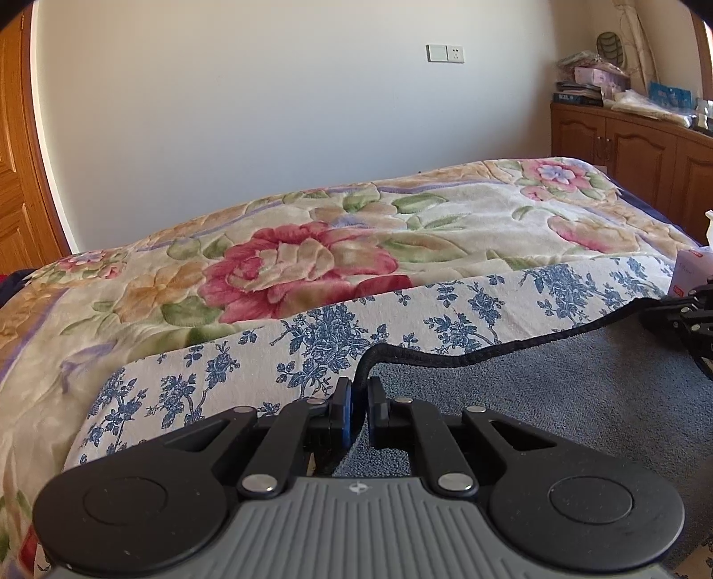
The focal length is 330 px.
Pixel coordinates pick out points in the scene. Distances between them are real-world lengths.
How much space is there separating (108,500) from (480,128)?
1.583m

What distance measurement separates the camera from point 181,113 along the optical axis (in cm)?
101.0

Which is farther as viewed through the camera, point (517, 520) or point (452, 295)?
point (452, 295)

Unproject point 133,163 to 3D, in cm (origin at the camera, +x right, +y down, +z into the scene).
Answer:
(-96.0, -61.5, 106.4)

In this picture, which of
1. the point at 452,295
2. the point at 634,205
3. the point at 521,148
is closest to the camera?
the point at 452,295

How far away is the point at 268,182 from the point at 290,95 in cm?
37.0

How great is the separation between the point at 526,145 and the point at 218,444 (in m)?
1.702

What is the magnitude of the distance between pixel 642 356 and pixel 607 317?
0.057 m

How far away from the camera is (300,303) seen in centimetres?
33.4

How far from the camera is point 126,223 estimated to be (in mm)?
1194

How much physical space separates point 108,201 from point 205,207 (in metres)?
0.501

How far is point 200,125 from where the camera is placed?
1060 mm

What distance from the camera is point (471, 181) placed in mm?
588

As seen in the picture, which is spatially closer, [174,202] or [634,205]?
[634,205]

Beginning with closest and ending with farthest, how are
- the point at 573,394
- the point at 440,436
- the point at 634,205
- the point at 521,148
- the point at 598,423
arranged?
1. the point at 440,436
2. the point at 598,423
3. the point at 573,394
4. the point at 634,205
5. the point at 521,148

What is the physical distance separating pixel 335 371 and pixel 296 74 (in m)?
1.263

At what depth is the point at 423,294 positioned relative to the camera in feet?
0.910

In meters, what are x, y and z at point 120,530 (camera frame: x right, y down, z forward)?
(-0.042, 0.039, 0.036)

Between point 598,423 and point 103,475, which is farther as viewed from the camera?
point 598,423

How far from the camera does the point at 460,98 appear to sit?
116.7 centimetres

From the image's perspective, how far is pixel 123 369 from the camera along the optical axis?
0.244 m

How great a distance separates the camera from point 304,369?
0.226m

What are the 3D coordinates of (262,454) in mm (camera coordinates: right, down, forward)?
(-22, 34, 68)
